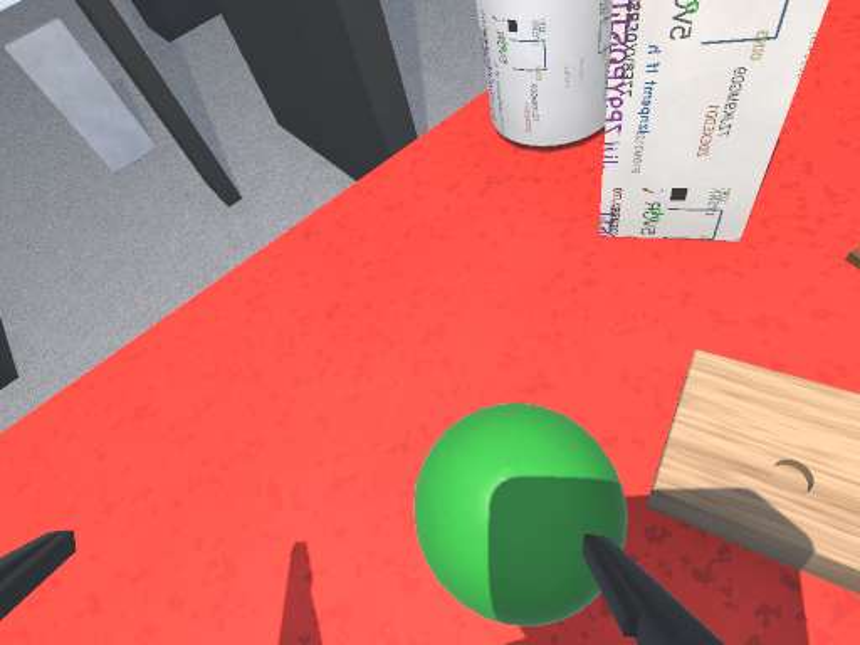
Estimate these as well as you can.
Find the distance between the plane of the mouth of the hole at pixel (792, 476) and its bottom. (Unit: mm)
4 millimeters.
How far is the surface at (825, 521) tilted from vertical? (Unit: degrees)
90°.
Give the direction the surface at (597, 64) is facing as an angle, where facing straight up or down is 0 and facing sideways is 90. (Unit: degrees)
90°.
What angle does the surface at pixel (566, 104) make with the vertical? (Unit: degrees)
0°.
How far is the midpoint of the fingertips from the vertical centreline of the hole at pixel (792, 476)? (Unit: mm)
109 millimeters.
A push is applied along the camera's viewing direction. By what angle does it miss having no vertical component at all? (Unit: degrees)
53°.
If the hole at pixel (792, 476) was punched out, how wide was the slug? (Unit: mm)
10 millimeters.
